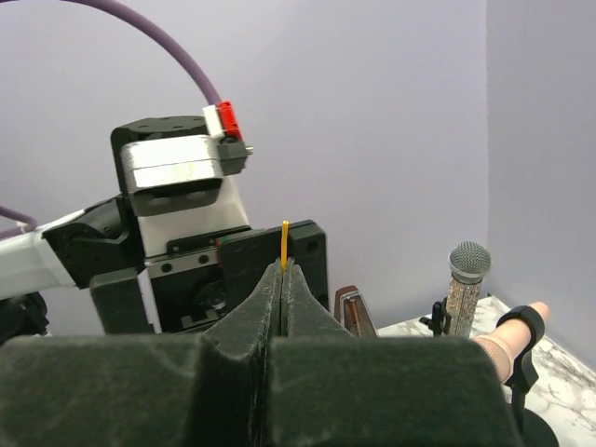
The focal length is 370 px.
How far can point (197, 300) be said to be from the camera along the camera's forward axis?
21.7cm

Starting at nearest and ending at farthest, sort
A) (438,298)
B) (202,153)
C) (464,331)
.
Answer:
(202,153) → (464,331) → (438,298)

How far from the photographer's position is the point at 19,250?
0.305 meters

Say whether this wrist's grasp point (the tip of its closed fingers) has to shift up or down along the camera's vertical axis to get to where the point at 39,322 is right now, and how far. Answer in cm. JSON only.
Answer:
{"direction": "down", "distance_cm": 10.0}

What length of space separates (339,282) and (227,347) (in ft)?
2.472

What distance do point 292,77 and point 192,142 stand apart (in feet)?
1.689

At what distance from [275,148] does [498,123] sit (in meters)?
0.450

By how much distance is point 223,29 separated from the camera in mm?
586

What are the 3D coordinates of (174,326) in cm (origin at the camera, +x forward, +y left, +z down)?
(21.7, 7.5, 6.0)

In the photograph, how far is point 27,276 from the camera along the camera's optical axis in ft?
1.037

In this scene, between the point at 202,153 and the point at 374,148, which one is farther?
the point at 374,148

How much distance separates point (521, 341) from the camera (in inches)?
16.10

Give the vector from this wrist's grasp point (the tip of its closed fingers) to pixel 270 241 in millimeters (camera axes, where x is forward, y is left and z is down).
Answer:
(63, 11, -10)

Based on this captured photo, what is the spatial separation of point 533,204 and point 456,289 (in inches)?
13.34

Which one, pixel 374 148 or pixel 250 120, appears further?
pixel 374 148

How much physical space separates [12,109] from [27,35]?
0.111 meters

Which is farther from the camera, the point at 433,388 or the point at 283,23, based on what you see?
the point at 283,23

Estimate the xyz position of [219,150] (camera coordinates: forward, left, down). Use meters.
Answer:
(0.179, 0.040, -0.037)

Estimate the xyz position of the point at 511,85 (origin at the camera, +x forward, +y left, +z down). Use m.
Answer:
(0.669, -0.391, -0.259)

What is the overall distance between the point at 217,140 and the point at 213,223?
0.167 feet

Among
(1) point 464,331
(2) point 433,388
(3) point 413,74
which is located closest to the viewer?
(2) point 433,388

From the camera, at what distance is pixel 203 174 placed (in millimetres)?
172

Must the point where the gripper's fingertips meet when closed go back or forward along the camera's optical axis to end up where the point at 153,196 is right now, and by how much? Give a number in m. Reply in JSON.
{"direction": "forward", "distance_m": 0.023}

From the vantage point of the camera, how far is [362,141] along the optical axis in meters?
0.711

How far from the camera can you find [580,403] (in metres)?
0.588

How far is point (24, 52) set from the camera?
0.530 metres

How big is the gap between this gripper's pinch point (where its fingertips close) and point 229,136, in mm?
80
